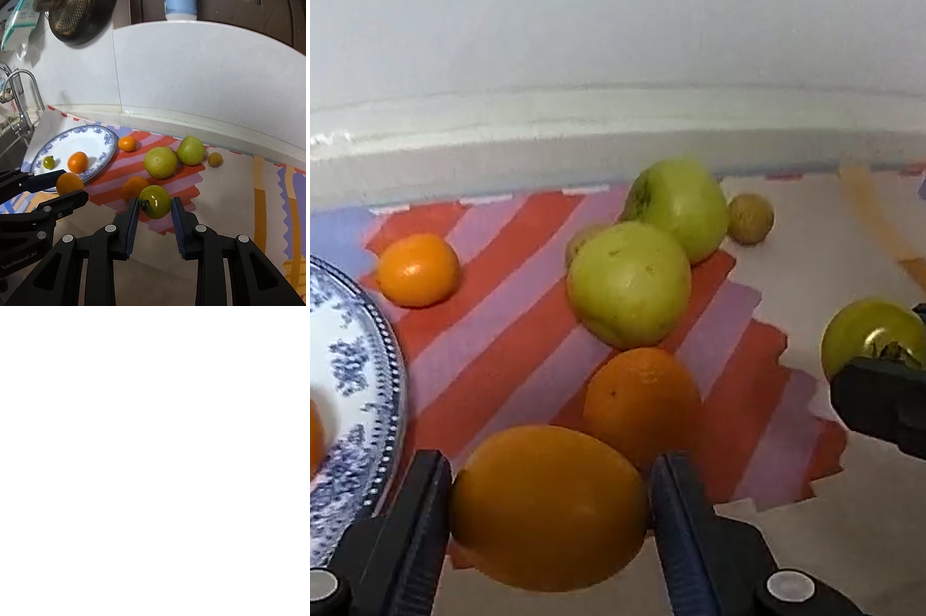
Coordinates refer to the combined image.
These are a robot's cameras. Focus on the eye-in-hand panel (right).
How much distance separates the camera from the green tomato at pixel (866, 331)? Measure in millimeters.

155

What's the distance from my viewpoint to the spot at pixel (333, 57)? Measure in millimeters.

261

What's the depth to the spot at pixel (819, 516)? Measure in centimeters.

21.2

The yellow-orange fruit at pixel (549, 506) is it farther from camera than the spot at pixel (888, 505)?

No.

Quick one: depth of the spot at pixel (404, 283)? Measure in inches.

10.0

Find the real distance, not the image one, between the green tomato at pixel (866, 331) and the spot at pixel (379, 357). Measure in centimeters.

17.2

